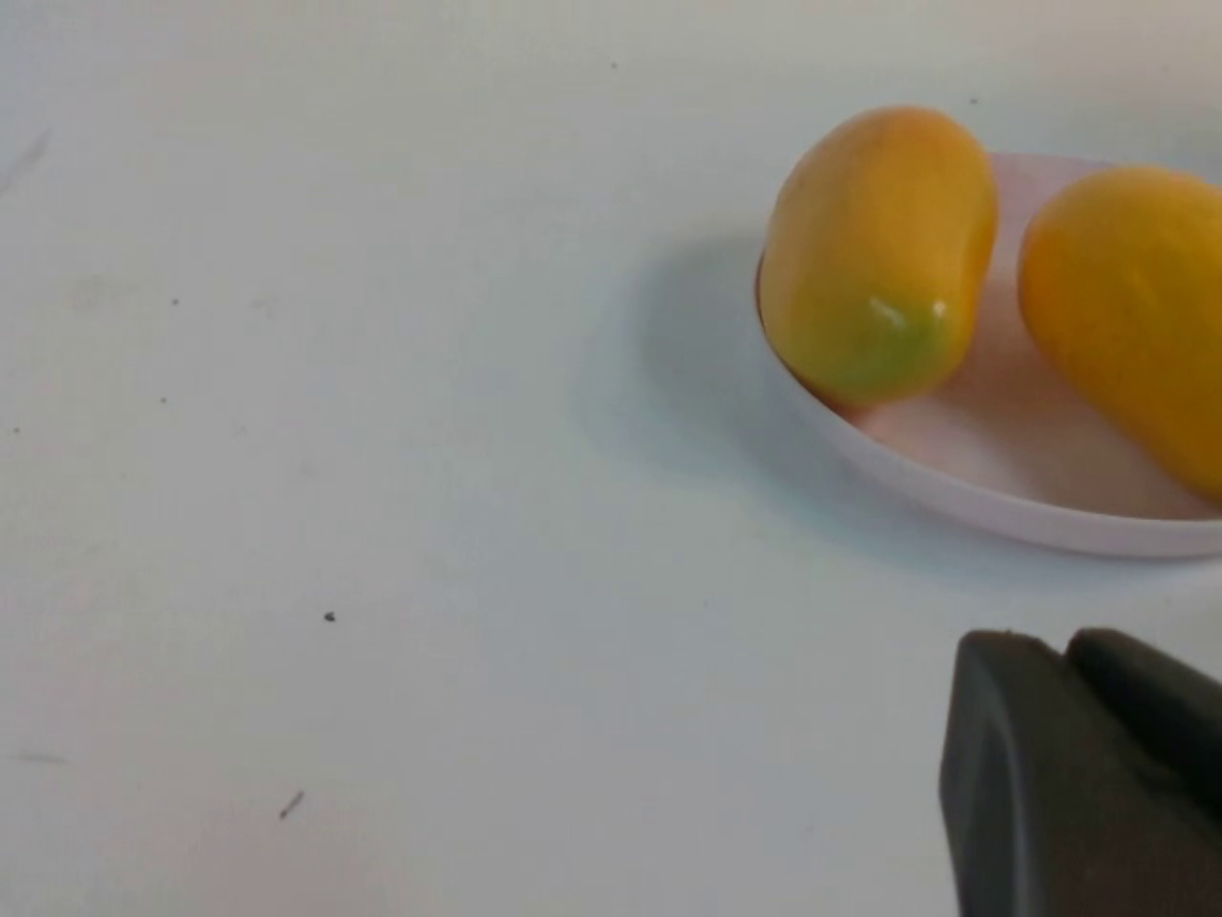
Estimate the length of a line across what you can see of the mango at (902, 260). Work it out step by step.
True size ≈ 5.9 cm
Edge pixels: (767, 229), (983, 280)
Size in pixels = √((983 − 767)² + (280 − 229)²) = 222 px
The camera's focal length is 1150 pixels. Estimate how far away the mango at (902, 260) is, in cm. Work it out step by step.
Distance from the camera = focal length × true size / size in pixels = 1150 × 5.9 / 222 = 30.6 cm
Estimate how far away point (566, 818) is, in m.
0.24
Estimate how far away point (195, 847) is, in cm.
23.9
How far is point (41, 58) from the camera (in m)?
0.55
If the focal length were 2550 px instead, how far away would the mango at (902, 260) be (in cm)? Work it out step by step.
Distance from the camera = focal length × true size / size in pixels = 2550 × 5.9 / 222 = 67.8 cm
